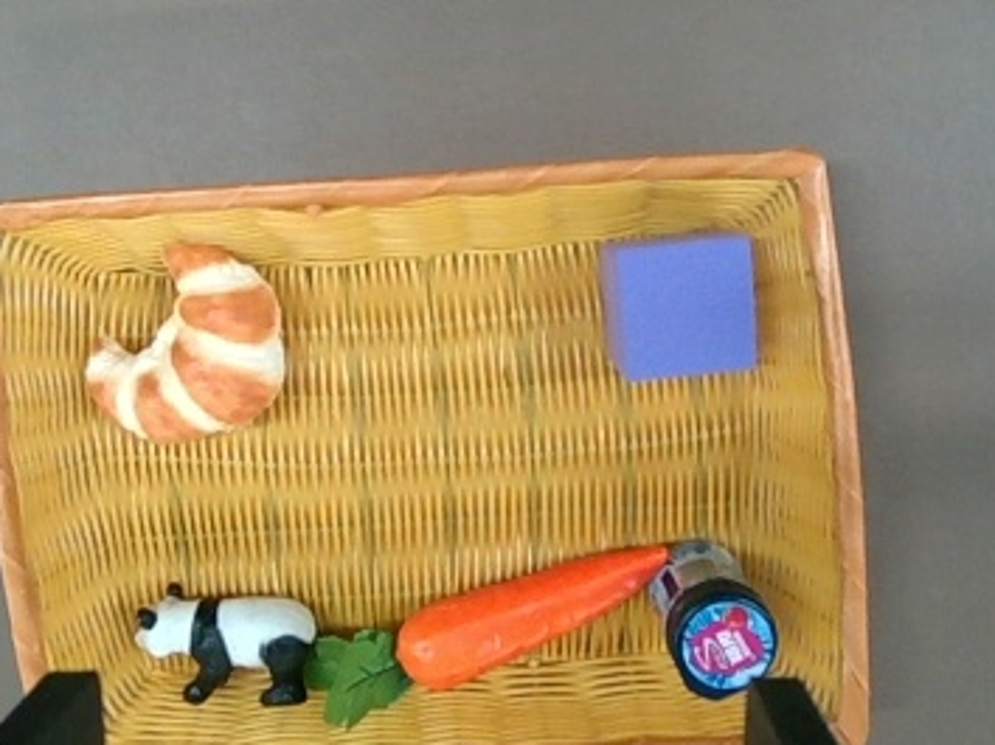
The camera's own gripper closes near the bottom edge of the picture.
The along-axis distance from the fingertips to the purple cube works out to 0.328 metres.
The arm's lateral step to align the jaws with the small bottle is 0.109 metres to the right.
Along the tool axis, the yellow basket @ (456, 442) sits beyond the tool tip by 0.391 metres.
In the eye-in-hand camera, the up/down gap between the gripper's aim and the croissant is 0.011 metres up.
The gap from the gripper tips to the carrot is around 0.380 metres.
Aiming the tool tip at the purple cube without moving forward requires 0.094 metres to the right and 0.048 metres up.
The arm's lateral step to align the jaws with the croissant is 0.123 metres to the left.
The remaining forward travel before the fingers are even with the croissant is 0.343 metres.
